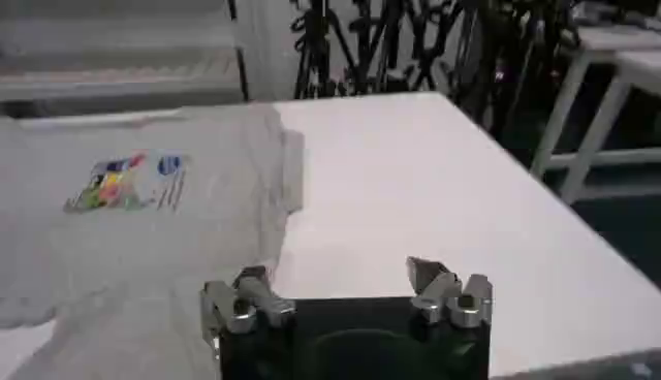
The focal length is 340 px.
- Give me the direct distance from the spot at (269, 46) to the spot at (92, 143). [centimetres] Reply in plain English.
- The vector from the spot at (269, 46) to the spot at (92, 143) has a length of 103.9 cm.
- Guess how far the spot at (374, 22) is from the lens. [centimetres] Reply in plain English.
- The distance from the camera to the spot at (374, 22) comes out to 113.8 cm.
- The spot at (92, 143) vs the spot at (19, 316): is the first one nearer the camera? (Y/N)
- N
